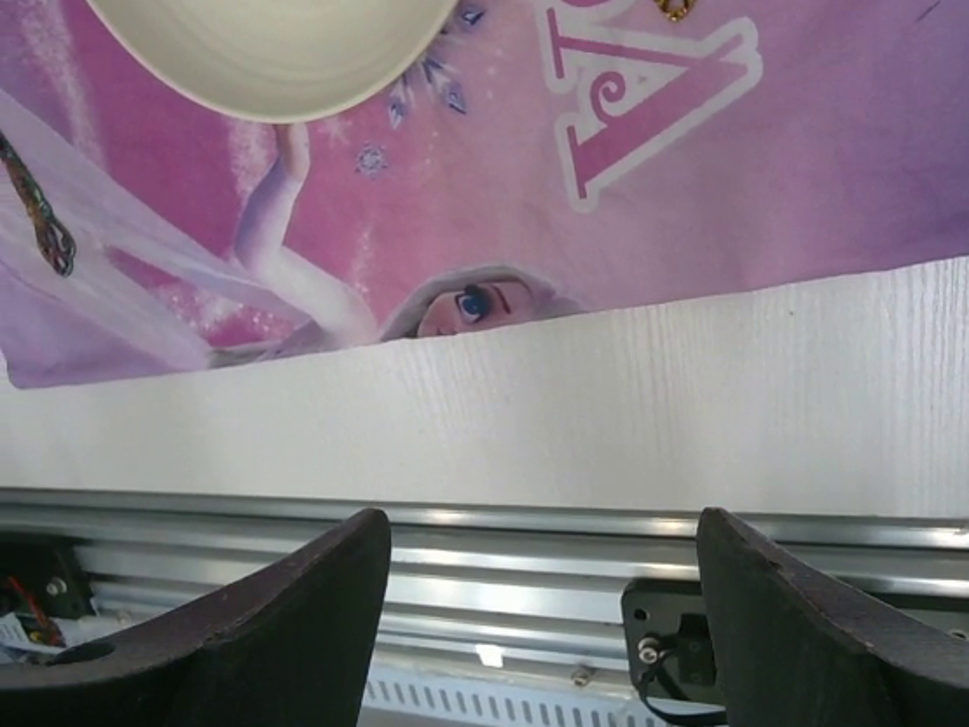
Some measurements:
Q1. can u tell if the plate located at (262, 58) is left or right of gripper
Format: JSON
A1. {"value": "left"}

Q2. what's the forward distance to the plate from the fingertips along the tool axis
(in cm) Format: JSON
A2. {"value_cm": 21.8}

